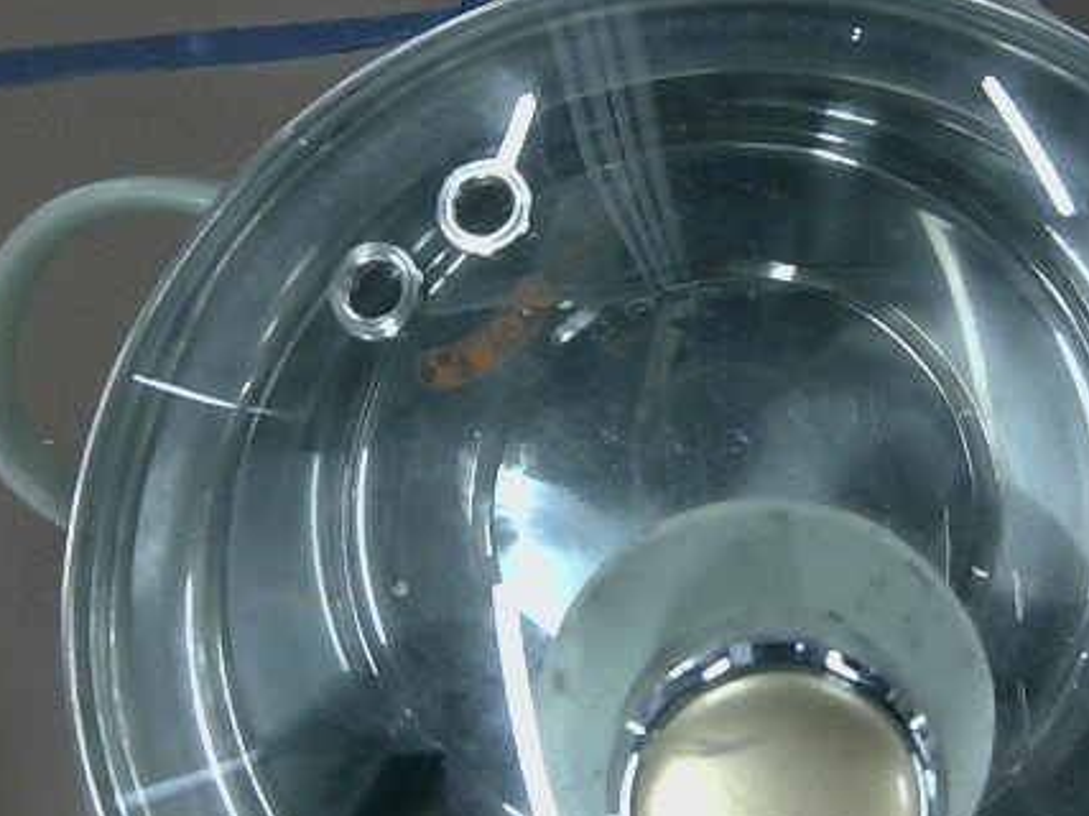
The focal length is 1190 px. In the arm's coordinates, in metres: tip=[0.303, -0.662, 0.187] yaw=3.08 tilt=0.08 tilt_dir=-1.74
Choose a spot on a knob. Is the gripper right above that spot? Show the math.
Knob: at (774, 784)
Going straight down, the gripper lands at: (798, 768)
Error right in the picture ≈ -0.004 m
Error up in the picture ≈ 0.001 m
Picture right, in the arm's axes = (cos(yaw), sin(yaw)) = (cos(3.08), sin(3.08)) = (-0.998, 0.062)
Picture up, in the arm's axes = (-sin(yaw), cos(yaw)) = (-0.062, -0.998)
Move = error right × picture right + error up × picture up = -0.004 × (-0.998, 0.062) + 0.001 × (-0.062, -0.998) = (0.004, -0.001) m
Goal = tip + move = (0.303, -0.662) + (0.004, -0.001) = (0.307, -0.663) m
Distance to move = √(0.004² + (-0.001)²) = 0.004 m
Lined up (within 0.02 m)? 0.004 < 0.02, so yes
